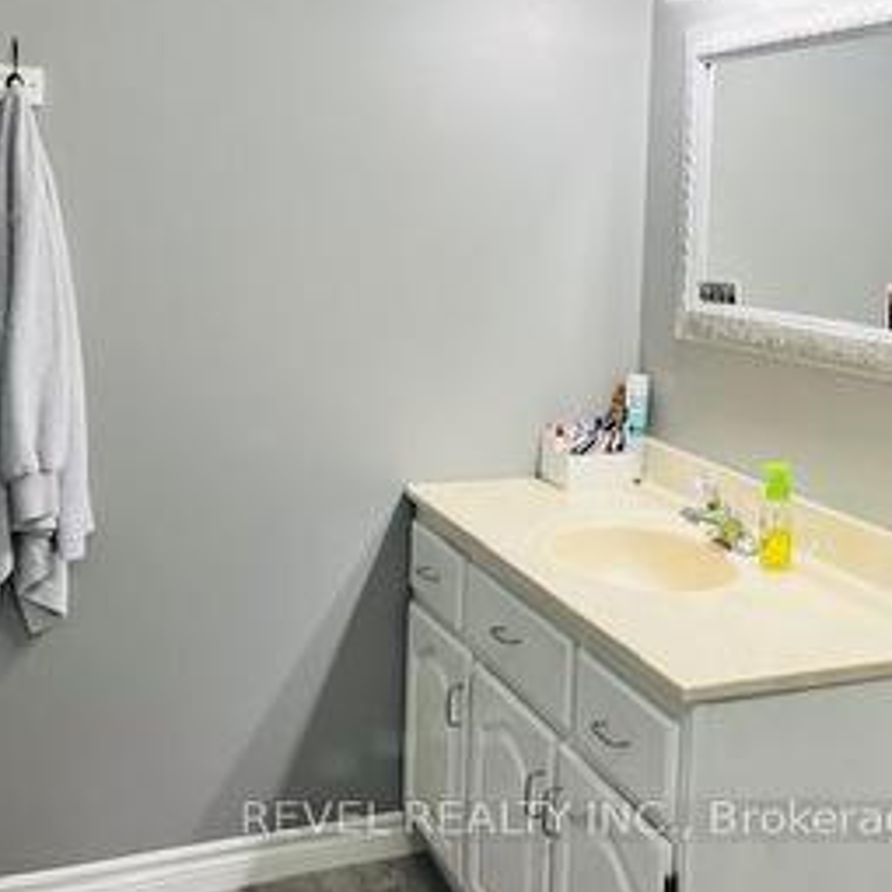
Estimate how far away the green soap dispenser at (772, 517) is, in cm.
224.4
